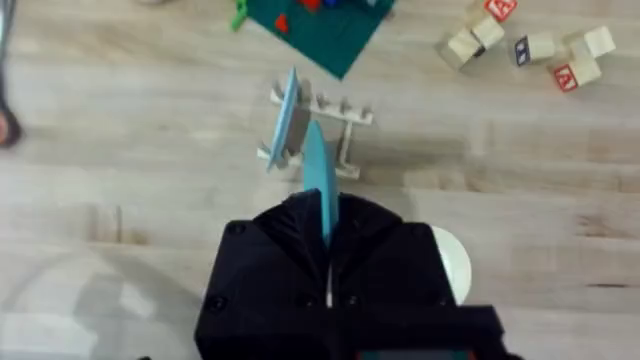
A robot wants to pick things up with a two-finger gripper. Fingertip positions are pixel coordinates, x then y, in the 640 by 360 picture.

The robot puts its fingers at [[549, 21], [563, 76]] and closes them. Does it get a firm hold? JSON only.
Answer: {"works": false, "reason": "finger_hits_object"}

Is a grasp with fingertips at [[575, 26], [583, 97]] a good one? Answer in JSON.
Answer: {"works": true}

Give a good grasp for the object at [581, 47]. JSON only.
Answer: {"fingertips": [[563, 95], [588, 30]]}

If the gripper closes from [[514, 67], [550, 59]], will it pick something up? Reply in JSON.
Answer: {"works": true}

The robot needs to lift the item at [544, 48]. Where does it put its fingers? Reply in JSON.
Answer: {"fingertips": [[505, 45], [551, 61]]}

